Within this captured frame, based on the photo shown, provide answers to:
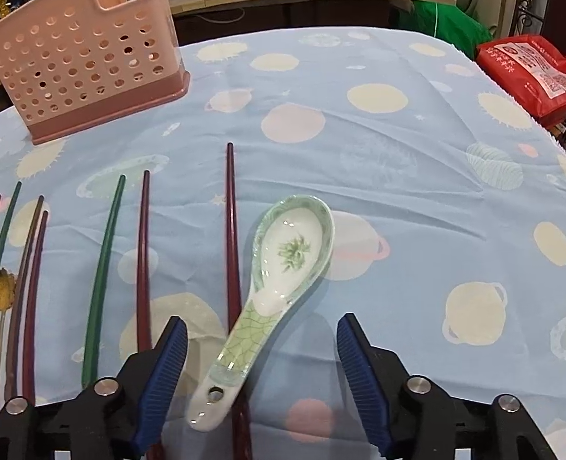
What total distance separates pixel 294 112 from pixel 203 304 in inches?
6.53

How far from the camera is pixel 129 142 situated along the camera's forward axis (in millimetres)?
240

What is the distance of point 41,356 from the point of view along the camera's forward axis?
0.13 metres

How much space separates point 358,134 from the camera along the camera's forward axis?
0.725 ft

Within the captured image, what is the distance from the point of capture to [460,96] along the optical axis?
0.26 metres

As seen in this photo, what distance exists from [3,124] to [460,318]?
0.57 m

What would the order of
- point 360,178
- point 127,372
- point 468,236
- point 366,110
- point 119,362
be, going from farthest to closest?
point 366,110
point 360,178
point 468,236
point 119,362
point 127,372

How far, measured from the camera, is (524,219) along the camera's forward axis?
169mm

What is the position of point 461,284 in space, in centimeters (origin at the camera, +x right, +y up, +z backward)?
(9.2, -2.7, -14.7)

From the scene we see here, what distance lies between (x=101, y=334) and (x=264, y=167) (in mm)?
139

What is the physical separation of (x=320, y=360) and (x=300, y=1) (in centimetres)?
75.0

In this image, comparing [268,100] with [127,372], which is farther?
[268,100]

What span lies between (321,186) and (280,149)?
0.04 m

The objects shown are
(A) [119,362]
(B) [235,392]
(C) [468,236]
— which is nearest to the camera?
(B) [235,392]

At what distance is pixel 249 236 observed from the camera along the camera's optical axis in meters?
0.17

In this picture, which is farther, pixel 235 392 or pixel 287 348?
pixel 287 348

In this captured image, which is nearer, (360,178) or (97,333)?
(97,333)

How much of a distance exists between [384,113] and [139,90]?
0.715ft

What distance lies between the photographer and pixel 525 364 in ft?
0.38

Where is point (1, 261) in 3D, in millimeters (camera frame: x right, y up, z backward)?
(-208, -21, -173)

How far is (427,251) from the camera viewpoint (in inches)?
6.30

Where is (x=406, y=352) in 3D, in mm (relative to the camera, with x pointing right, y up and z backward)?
(55, -53, -129)

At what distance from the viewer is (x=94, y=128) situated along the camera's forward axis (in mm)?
264
